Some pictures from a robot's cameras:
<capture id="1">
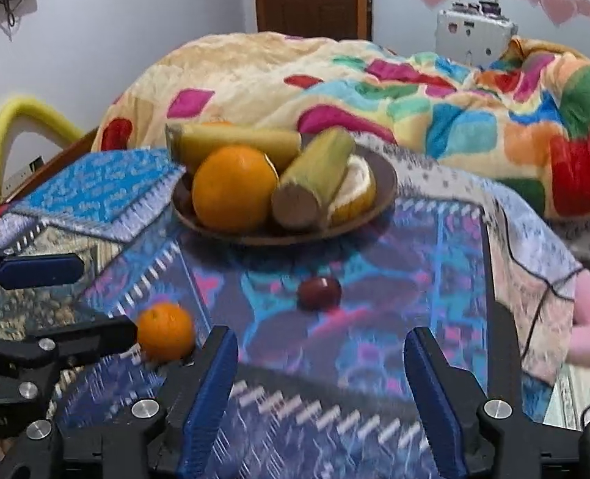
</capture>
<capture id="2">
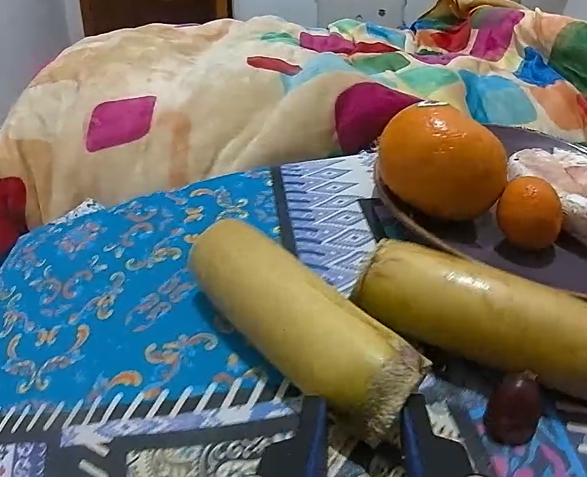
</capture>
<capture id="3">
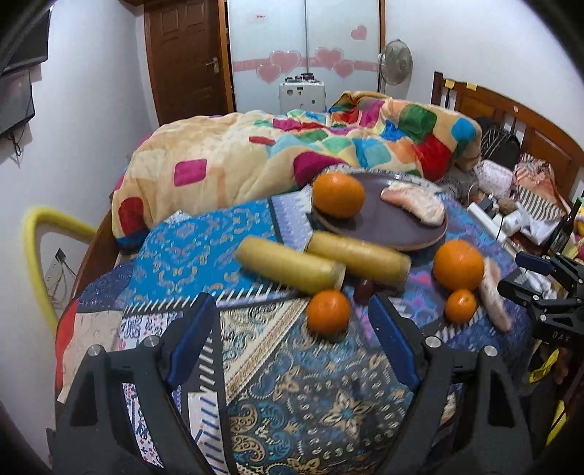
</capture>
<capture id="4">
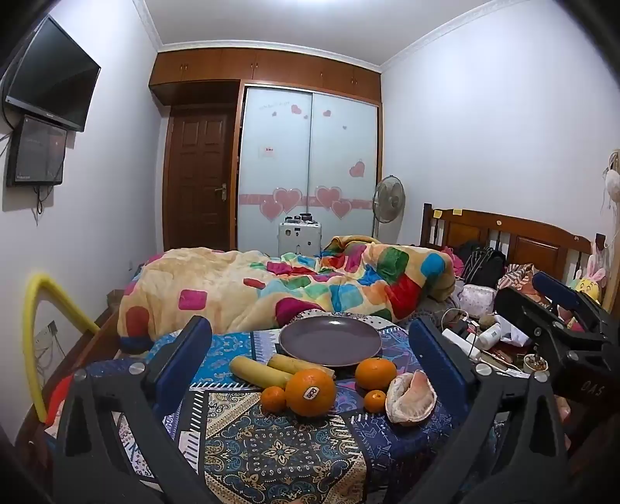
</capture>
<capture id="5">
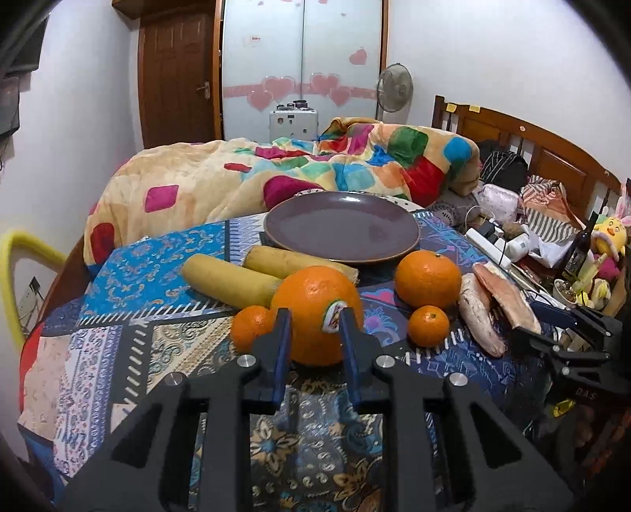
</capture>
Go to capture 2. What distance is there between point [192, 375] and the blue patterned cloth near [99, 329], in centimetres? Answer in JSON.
{"value_cm": 5.9}
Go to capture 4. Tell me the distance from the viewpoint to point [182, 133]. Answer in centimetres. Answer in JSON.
{"value_cm": 232.8}
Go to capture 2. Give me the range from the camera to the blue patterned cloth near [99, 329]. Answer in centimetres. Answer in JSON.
{"value_cm": 17.5}
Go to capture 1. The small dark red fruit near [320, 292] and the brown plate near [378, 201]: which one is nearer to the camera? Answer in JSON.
{"value": "small dark red fruit"}
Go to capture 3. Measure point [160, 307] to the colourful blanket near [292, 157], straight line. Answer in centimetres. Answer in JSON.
{"value_cm": 41.2}
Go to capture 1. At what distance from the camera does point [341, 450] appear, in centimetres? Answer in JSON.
{"value_cm": 15.4}
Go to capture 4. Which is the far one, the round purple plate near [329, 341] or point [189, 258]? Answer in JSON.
{"value": "point [189, 258]"}
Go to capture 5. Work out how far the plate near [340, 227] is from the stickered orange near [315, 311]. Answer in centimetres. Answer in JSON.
{"value_cm": 19.7}
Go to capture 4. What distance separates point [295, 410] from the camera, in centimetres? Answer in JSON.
{"value_cm": 24.3}
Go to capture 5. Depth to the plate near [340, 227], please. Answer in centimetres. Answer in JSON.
{"value_cm": 31.3}
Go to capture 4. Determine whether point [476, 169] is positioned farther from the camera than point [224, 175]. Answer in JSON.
{"value": false}
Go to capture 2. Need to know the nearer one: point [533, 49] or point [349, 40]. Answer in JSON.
{"value": "point [533, 49]"}
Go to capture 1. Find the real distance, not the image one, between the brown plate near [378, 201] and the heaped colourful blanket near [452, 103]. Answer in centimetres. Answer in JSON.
{"value_cm": 42.9}
